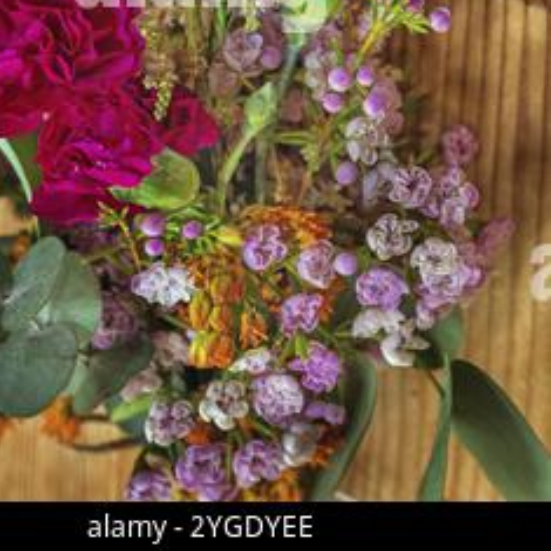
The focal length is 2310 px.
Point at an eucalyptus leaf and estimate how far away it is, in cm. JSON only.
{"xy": [352, 430], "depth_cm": 57.3}
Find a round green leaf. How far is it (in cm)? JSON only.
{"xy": [19, 371], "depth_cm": 55.1}
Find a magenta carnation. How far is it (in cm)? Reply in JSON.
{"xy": [22, 50], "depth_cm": 50.2}
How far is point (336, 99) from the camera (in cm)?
54.2
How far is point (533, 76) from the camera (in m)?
0.569
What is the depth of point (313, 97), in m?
0.563
